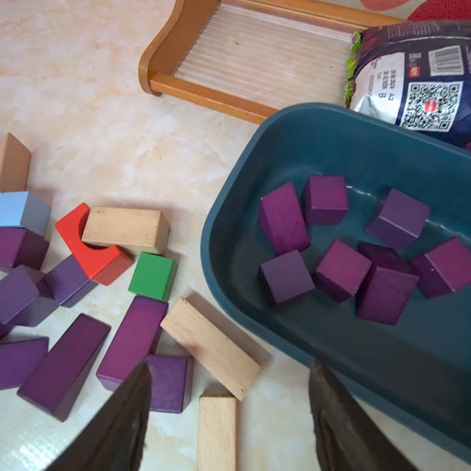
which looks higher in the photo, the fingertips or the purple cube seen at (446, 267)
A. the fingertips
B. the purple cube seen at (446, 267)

B

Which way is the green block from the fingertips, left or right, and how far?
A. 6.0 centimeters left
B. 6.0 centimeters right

A

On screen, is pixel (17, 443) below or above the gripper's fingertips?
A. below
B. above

A

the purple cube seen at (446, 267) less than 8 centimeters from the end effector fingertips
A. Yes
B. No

B

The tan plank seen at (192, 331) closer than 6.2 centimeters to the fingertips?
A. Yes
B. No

B

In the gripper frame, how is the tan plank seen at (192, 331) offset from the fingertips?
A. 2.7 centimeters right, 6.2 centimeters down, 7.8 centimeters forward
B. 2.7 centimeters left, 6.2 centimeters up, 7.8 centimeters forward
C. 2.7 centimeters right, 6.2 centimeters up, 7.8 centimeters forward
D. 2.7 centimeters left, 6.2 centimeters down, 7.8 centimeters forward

D

